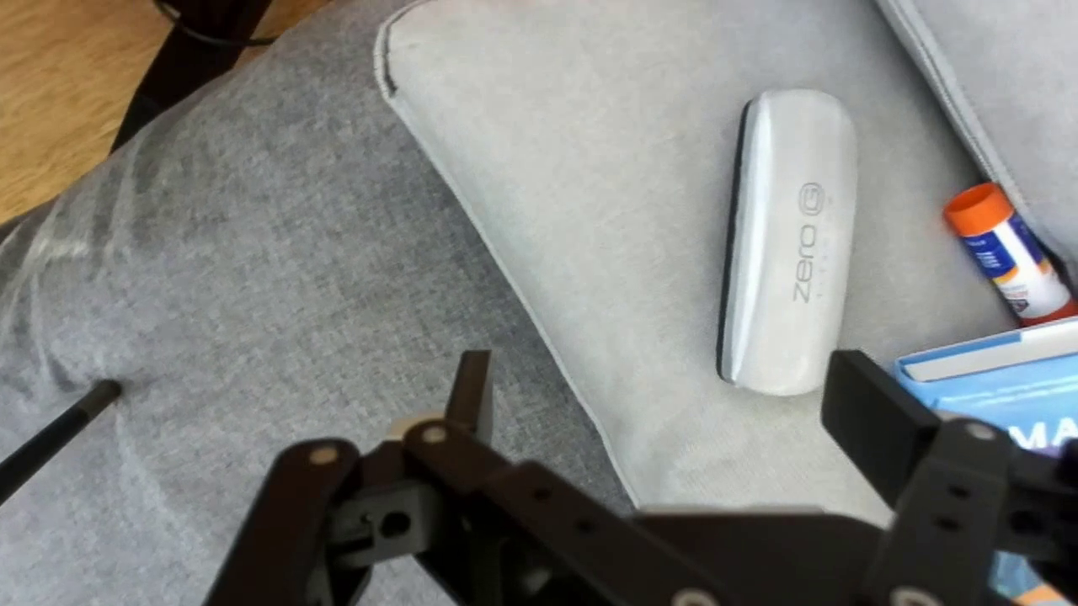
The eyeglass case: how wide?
about 6.5 cm
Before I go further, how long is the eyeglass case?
about 16.0 cm
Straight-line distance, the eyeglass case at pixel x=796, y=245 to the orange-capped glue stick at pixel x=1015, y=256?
about 13.9 cm
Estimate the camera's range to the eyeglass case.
about 31.7 cm
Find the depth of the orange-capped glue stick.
about 34.8 cm
